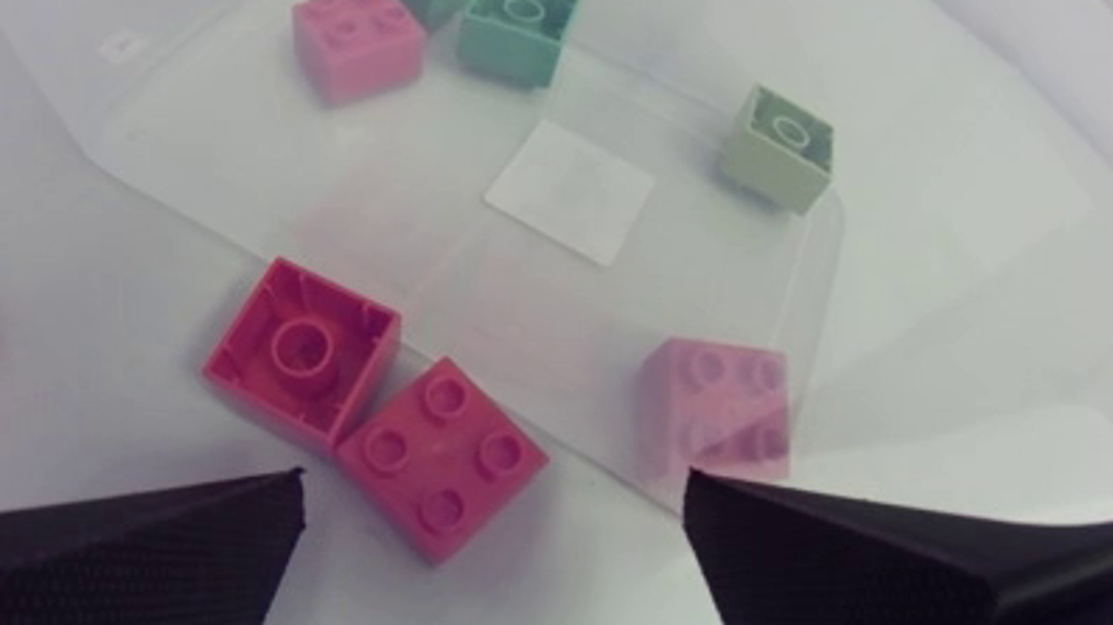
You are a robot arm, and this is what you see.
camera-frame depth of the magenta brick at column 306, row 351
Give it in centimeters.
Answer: around 14 cm
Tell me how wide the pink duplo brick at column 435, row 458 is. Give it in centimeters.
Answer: around 3 cm
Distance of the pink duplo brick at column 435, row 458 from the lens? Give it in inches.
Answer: around 5 in
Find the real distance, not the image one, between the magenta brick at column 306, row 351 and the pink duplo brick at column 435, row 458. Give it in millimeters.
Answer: around 38 mm
